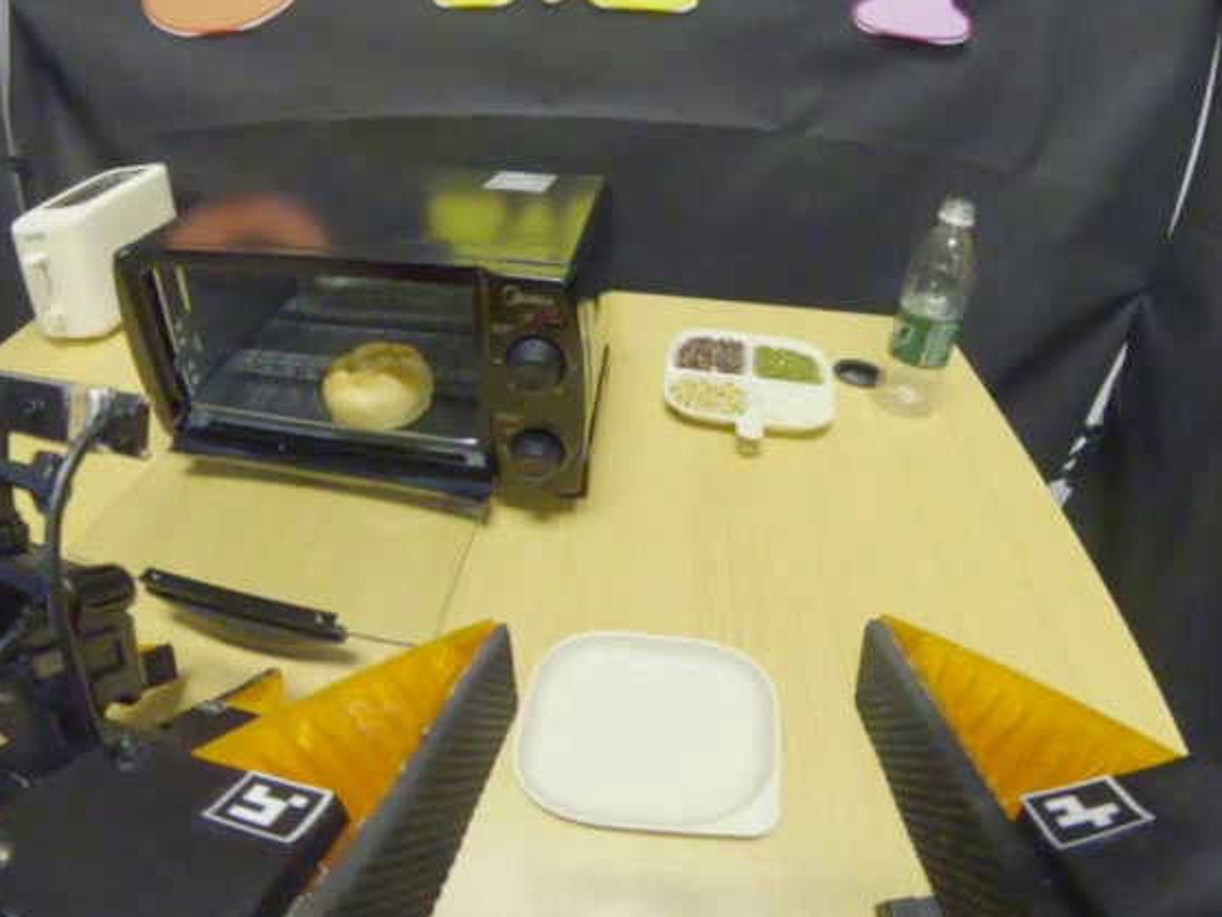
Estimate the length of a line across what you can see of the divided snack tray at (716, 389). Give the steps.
Physical size: about 15.8 cm
Opposite edges: (664, 373), (835, 399)
Size in the image = sqrt((835 - 664)^2 + (399 - 373)^2) = 173 px
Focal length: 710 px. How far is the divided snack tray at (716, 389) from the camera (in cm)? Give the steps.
Distance = focal length * physical size / size in the image = 710 * 15.8 / 173 = 64.8 cm
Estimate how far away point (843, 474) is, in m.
0.553
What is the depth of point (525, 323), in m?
0.426
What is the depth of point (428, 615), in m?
0.395
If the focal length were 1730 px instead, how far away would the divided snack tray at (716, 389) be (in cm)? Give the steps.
Distance = focal length * physical size / size in the image = 1730 * 15.8 / 173 = 158.0 cm
